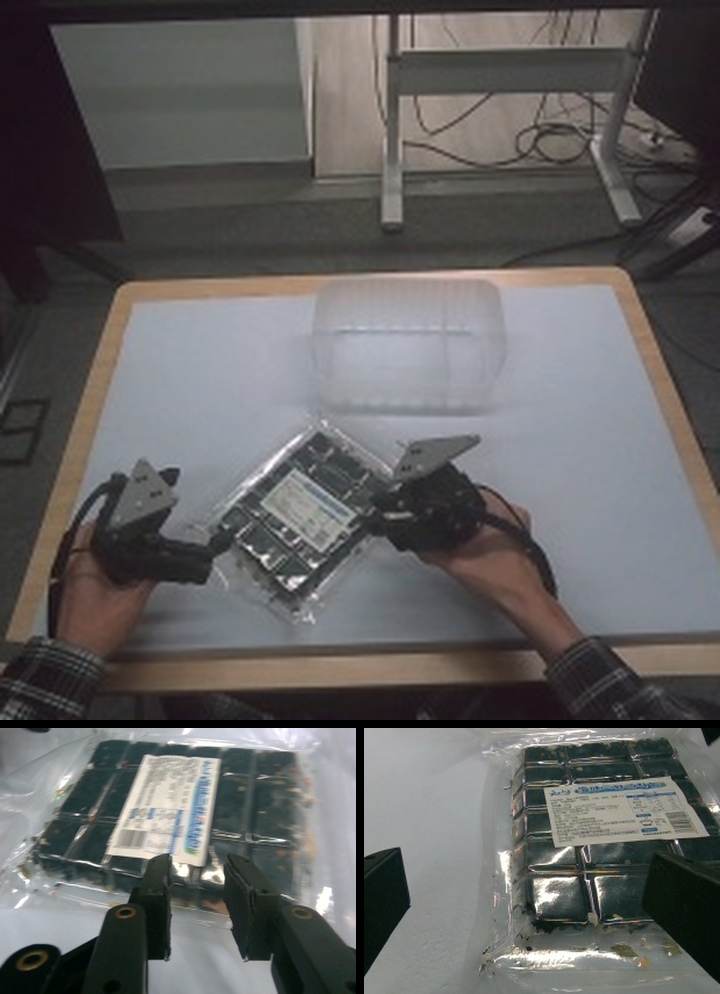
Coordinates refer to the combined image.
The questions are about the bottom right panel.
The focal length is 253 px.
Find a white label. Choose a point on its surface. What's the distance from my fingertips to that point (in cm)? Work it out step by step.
Where the fingertips would meet: at (531, 879), depth: about 11.2 cm
White label: at (626, 809), depth: about 16.5 cm
Ahead = object depth - fingertip depth = 16.5 - 11.2 = 5.3 cm
Right of the fingertips: about 6.8 cm
Down from the fingertips: about -4.3 cm
Total distance = sqrt(ahead^2 + right^2 + down^2) = sqrt(5.3^2 + 6.8^2 + (-4.3)^2) = 9.6 cm
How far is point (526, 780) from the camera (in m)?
0.19
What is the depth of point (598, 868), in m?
0.14
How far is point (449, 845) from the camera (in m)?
0.19
